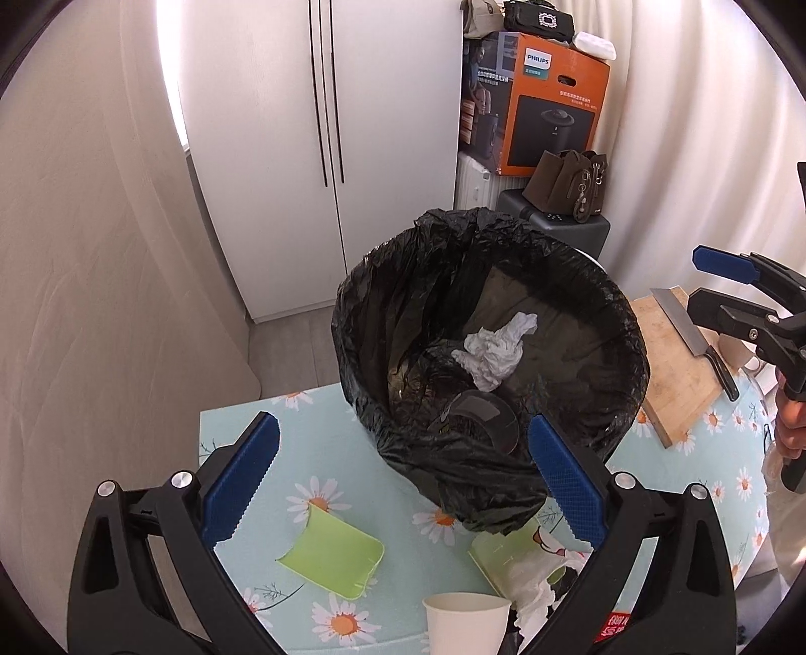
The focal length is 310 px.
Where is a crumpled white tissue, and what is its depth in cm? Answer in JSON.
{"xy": [491, 353], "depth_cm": 32.4}
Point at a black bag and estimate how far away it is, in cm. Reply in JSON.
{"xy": [625, 323], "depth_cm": 21.2}
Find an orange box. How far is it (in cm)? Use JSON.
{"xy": [549, 106], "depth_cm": 74.6}
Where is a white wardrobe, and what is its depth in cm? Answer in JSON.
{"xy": [323, 126], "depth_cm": 88.1}
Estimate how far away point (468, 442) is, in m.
0.140
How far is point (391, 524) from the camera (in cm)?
26.9
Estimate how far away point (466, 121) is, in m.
1.008
